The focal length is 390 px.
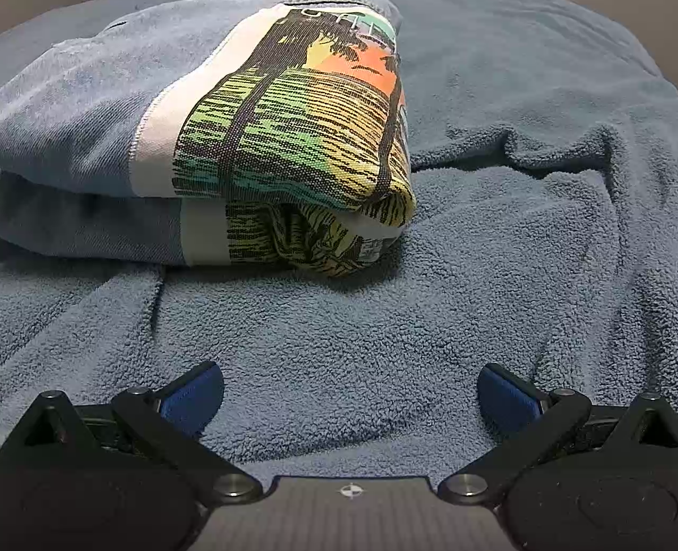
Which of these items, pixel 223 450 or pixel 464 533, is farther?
pixel 223 450

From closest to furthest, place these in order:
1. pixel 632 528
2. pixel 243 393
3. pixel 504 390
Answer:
pixel 632 528 < pixel 504 390 < pixel 243 393

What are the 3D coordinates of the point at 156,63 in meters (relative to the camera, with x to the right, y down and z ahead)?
(-0.094, -0.107, 0.165)

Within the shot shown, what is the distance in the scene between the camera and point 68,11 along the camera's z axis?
0.639 metres

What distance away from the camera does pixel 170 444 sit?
0.066 m

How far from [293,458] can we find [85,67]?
0.203 m

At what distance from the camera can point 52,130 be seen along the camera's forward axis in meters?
0.127

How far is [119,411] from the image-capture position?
7.5 centimetres

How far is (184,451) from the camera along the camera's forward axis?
64mm

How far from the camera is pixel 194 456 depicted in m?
0.062

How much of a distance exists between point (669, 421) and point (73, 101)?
0.239 metres

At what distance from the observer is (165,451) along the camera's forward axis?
63 mm

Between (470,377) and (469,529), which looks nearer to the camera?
(469,529)

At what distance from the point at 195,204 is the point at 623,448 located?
169mm

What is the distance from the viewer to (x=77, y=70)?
14.5 centimetres

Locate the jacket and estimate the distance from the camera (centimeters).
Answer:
(188, 131), 13.9 centimeters

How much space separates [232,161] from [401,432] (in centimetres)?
12.1

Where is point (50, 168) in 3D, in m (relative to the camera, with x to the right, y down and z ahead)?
(-0.126, -0.046, 0.134)
